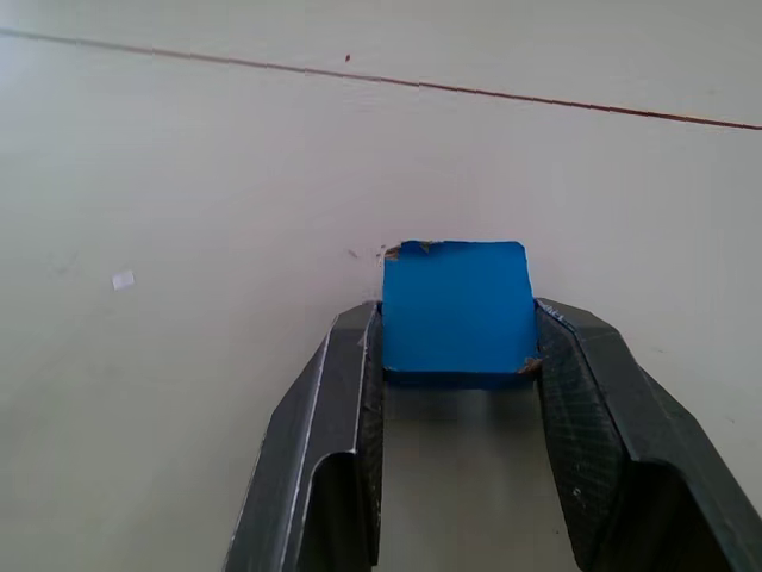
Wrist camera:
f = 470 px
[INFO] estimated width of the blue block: 1.2in
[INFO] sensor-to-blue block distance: 3.8in
